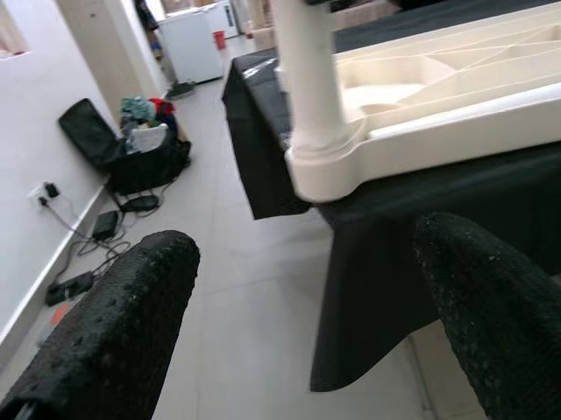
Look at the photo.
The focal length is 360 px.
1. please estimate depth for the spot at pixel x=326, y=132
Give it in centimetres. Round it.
Close to 26cm.
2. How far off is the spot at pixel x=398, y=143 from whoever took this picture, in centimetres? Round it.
Approximately 27cm.
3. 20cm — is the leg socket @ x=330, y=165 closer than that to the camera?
no
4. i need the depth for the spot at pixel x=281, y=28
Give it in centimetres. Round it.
Approximately 24cm.
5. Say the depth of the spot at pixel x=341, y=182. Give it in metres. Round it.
That's 0.27m.
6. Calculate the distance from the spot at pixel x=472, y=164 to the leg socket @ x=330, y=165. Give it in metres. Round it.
That's roughly 0.11m.
